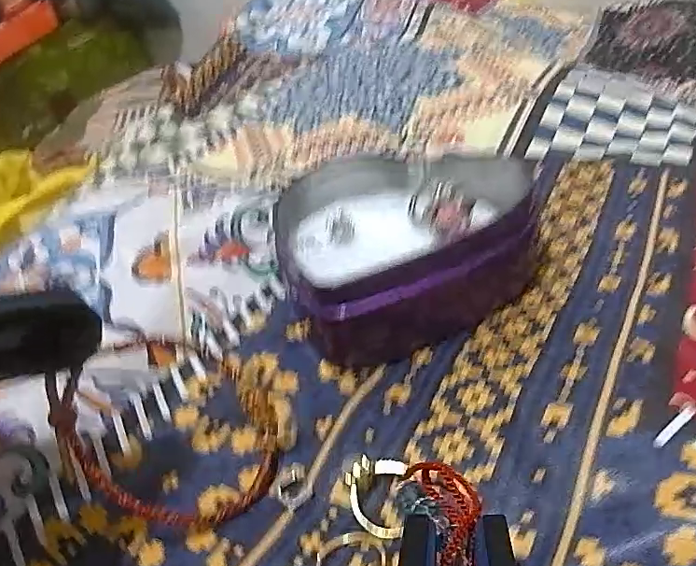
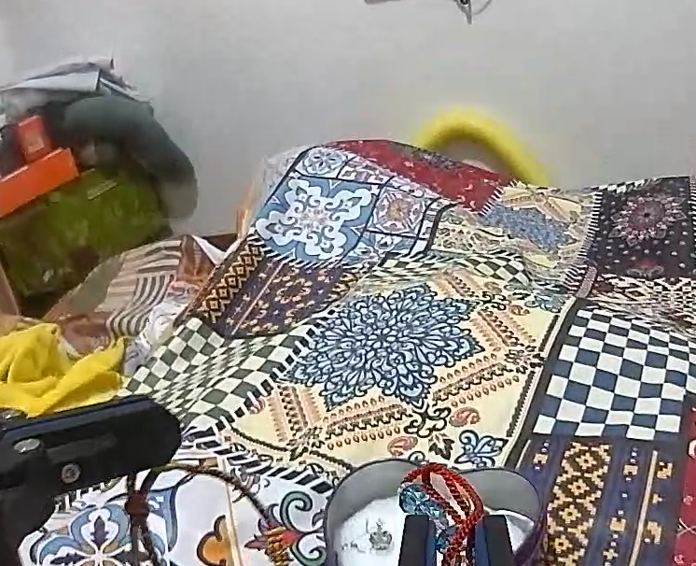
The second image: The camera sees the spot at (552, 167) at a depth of one hundred thirty-nine centimetres.
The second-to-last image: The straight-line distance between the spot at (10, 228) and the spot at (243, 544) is fifty-four centimetres.
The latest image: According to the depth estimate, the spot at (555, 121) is one hundred thirty-four centimetres from the camera.
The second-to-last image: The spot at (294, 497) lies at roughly fifteen centimetres from the camera.
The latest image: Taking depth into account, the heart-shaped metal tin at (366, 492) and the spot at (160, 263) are ninety-nine centimetres apart.
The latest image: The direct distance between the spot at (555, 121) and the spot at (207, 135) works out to one hundred four centimetres.
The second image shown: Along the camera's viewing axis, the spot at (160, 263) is one hundred seventeen centimetres out.
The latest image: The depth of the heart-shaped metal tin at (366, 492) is twenty-seven centimetres.
